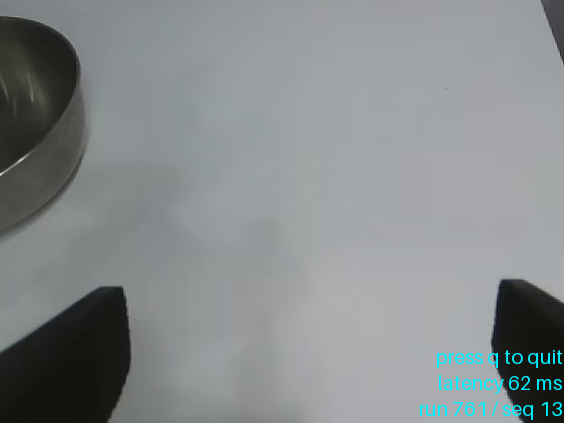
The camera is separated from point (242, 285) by 38 centimeters.
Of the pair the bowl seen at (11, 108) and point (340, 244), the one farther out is the bowl seen at (11, 108).
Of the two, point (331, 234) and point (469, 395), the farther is point (331, 234).
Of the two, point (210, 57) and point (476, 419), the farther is point (210, 57).
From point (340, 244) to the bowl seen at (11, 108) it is 33 centimeters.
